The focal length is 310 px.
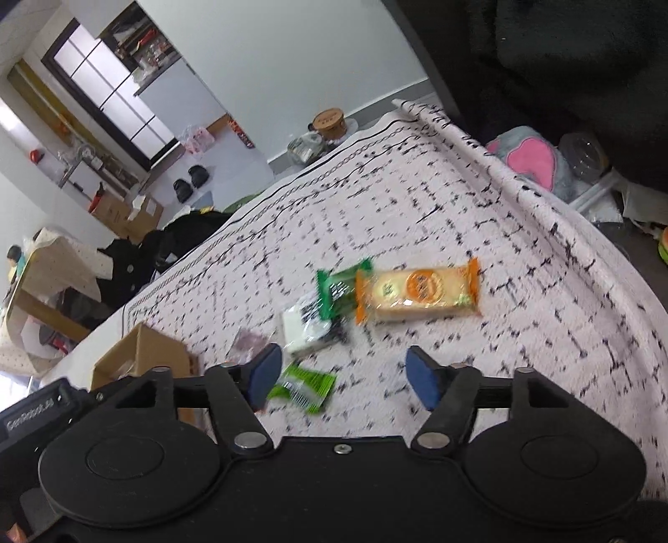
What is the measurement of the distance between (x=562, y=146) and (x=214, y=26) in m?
1.192

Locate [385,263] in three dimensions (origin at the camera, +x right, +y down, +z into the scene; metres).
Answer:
(0.038, -0.010, 0.286)

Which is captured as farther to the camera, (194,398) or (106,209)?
(106,209)

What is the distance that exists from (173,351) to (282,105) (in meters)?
1.144

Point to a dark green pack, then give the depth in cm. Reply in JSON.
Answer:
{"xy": [338, 288], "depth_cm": 26.7}

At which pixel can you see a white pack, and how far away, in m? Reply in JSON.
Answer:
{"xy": [305, 328], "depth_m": 0.278}

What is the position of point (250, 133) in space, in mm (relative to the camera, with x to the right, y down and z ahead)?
(-401, -609, 1203)

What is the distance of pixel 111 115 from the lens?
2.034m

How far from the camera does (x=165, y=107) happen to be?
1843 millimetres

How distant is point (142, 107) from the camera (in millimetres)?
2114

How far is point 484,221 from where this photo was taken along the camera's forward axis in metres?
0.256

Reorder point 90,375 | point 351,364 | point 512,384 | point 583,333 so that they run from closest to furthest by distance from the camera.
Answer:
point 512,384, point 583,333, point 351,364, point 90,375

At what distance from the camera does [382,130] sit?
0.400 metres

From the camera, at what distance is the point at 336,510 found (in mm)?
39

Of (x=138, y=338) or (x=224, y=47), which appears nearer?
(x=138, y=338)

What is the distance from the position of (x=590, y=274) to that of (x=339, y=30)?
123.4 centimetres

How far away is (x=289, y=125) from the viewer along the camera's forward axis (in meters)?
1.225

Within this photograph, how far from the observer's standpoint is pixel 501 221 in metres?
0.253

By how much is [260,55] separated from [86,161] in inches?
87.75
